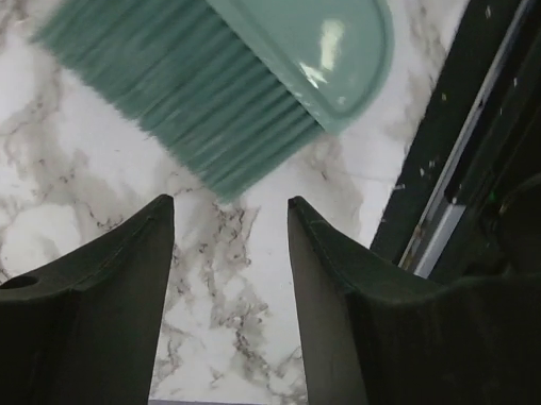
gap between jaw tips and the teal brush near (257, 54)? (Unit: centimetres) 6.8 centimetres
